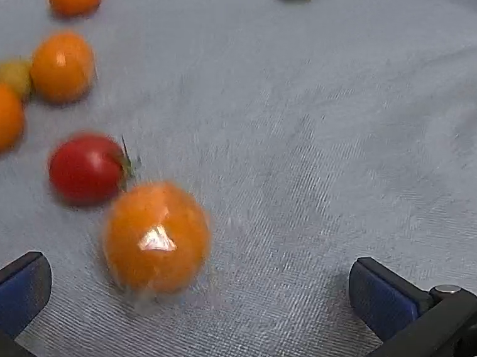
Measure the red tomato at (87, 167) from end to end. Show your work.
Real size ≈ 3.1 cm
Opposite edges: (87, 132), (87, 206)
Apparent size = 206 - 132 = 74 px
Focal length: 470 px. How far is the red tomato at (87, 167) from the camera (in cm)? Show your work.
Depth = focal length * real size / apparent size = 470 * 3.1 / 74 = 19.7 cm
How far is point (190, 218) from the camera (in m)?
0.158
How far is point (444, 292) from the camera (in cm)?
8.9
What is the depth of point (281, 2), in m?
0.299
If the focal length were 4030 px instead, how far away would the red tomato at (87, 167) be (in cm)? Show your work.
Depth = focal length * real size / apparent size = 4030 * 3.1 / 74 = 168.8 cm
